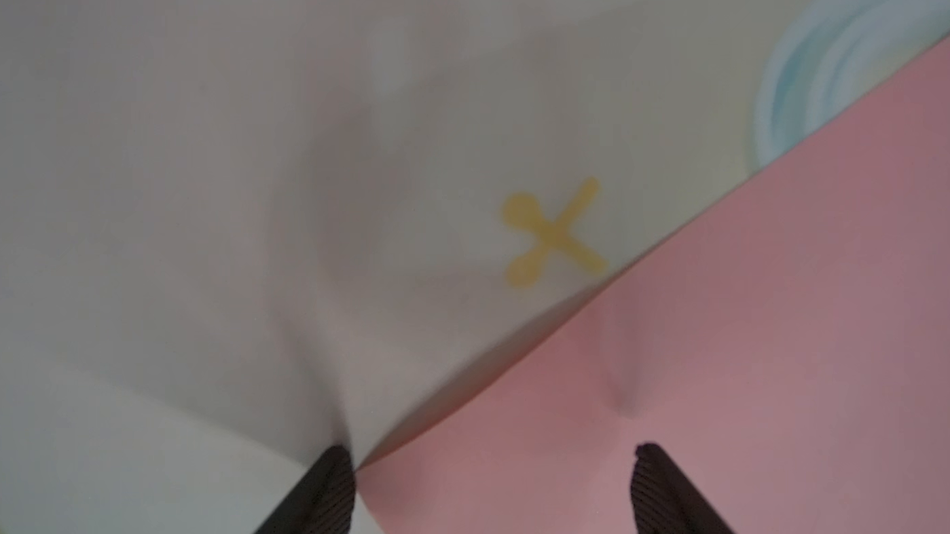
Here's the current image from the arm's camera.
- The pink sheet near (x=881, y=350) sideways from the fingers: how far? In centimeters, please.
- Right 9.0cm.
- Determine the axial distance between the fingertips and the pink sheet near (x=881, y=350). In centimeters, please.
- 2.0cm.
